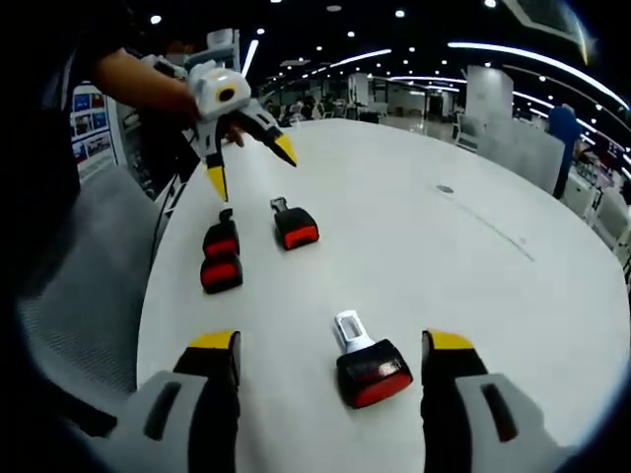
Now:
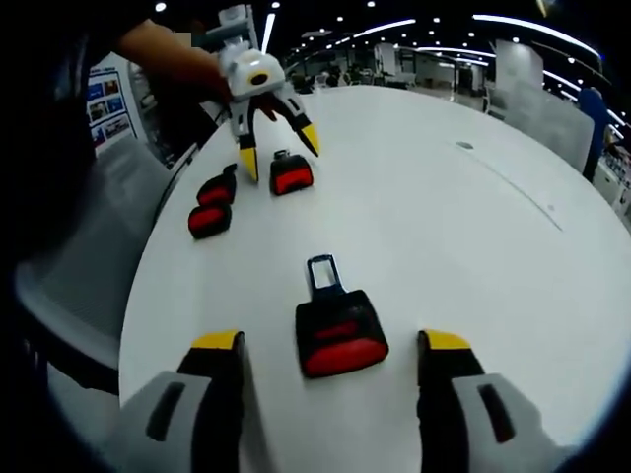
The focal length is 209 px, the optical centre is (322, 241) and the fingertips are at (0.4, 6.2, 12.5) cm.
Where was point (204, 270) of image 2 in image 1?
[226, 325]
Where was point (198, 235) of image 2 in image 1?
[211, 289]
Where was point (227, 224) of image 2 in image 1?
[240, 278]
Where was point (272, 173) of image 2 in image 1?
[279, 228]
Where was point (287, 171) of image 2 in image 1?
[294, 228]
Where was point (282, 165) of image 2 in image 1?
[288, 221]
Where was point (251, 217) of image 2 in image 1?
[264, 271]
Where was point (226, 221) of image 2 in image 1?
[239, 275]
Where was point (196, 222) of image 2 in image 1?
[210, 278]
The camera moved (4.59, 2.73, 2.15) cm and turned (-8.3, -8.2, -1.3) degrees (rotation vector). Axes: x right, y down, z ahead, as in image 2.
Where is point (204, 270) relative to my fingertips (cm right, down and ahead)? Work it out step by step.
Same point in image 1: (226, 325)
Lens distortion: noticeable, but triangulation still works here
Corrected for the turn = (226, 325) rotated by (8.3, 8.2, 1.3) degrees = (262, 287)
Parallax in x = 262 - 204 = 58 px
Pixels from centre = 262 - 322 = -60 px
Depth = (focal length * move right - pixels from centre * move ahead) / parallax = (209 * 4.59 - (-60) * 2.15) / 58 = (959.31 - (-129)) / 58 = 1088.31 / 58 = 18.8 cm
Right of the camera ~ -12.1 cm
Down from the camera ~ 3.0 cm
Offset = (right, down, depth) - fingertips = (-12.1, 3.0, 18.8) - (0.4, 6.2, 12.5) = (-12.5, -3.2, 6.3) cm
Between the fingers? no
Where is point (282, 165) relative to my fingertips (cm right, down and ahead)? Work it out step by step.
Same point in image 1: (288, 221)
Lens distortion: small
Corrected for the turn = (288, 221) rotated by (8.3, 8.2, 1.3) degrees = (319, 190)
Parallax in x = 319 - 282 = 37 px
Pixels from centre = 319 - 322 = -3 px
Depth = (focal length * move right - pixels from centre * move ahead) / parallax = (209 * 4.59 - (-3) * 2.15) / 37 = (959.31 - (-6.45)) / 37 = 965.76 / 37 = 26.1 cm
Right of the camera ~ -5.3 cm
Down from the camera ~ -10.2 cm
Offset = (right, down, depth) - fingertips = (-5.3, -10.2, 26.1) - (0.4, 6.2, 12.5) = (-5.7, -16.4, 13.6) cm
Between the fingers? no
